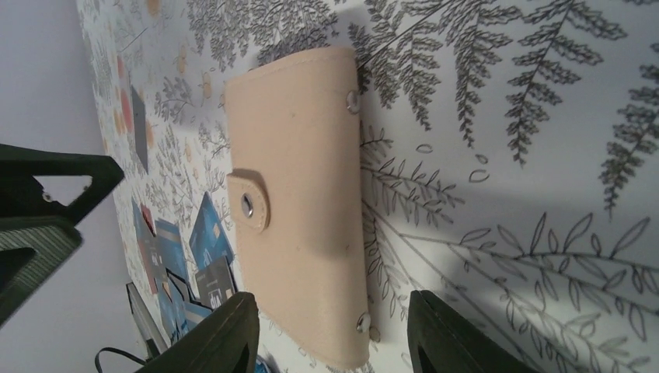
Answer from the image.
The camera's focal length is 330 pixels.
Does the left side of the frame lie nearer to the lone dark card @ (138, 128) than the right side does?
yes
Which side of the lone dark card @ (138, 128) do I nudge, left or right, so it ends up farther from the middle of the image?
right
